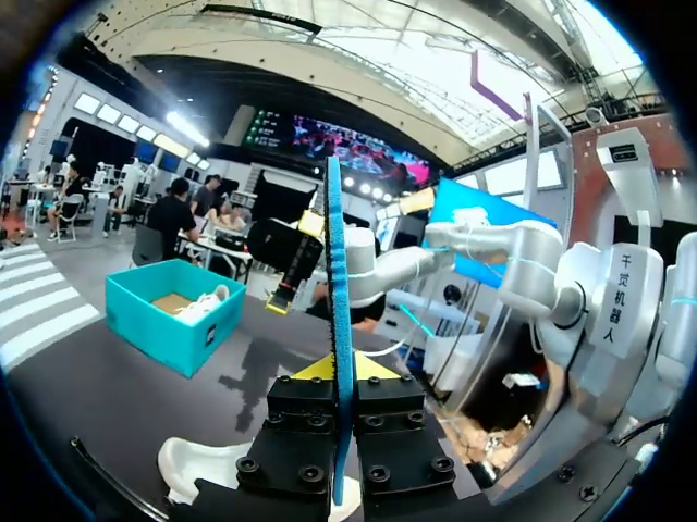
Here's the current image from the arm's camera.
Q1. Measured from the camera, is the surface at (326,85) farther than the surface at (500,193)?
A1. Yes

Q2. Which of the two, the surface at (478,420) or the surface at (167,374), is further from the camera?
A2. The surface at (478,420)

Q3. For my depth test, please say which of the surface at (236,244) and the surface at (328,350) is the farther object.
A3. The surface at (236,244)

Q4. How far would I have to move to get from the surface at (500,193) to the surface at (158,288) in a straight line?
A4. 4.04 m

